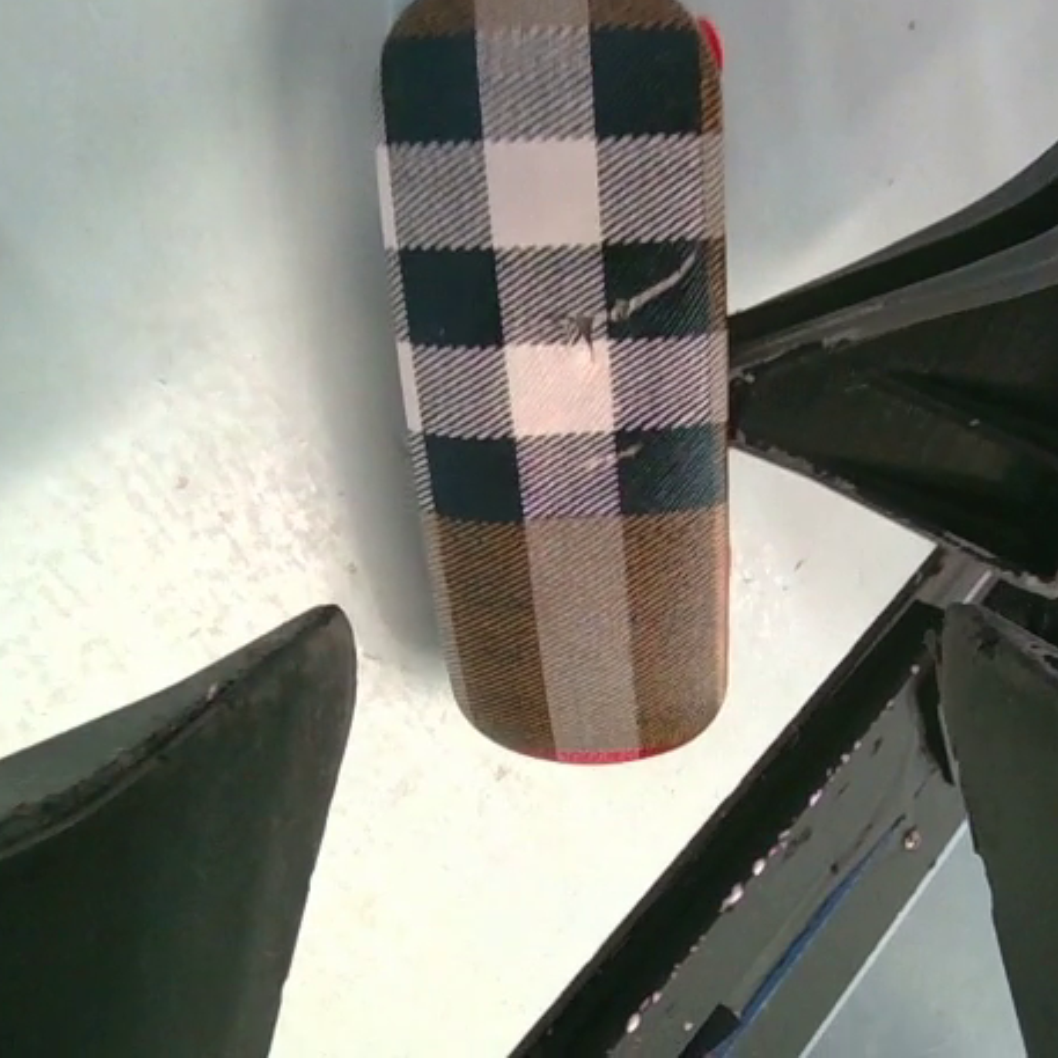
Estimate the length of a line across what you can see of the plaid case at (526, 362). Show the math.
True size ≈ 5.7 cm
Opposite edges: (402, 366), (726, 358)
Apparent size = √((726 − 402)² + (366 − 358)²) = 324 px
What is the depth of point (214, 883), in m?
0.10
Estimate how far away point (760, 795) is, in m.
0.35
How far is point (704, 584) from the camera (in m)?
0.20
